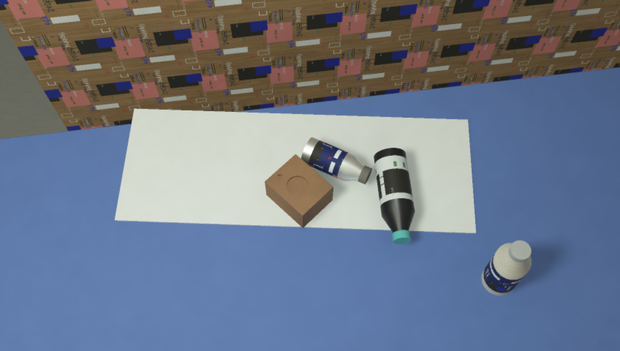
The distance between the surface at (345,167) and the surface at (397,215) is 12.2 centimeters.
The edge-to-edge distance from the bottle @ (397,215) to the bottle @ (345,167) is 0.5 centimeters.
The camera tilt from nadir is 27 deg.
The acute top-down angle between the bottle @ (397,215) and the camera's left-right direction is 86 deg.
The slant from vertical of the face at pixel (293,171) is 90 deg.
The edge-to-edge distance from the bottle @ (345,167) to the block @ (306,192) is 0.7 centimeters.
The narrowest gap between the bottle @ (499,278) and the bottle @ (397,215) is 12.6 centimeters.
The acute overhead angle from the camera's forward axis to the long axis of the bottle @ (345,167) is 64 deg.
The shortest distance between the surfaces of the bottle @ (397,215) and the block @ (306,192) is 7.7 centimeters.
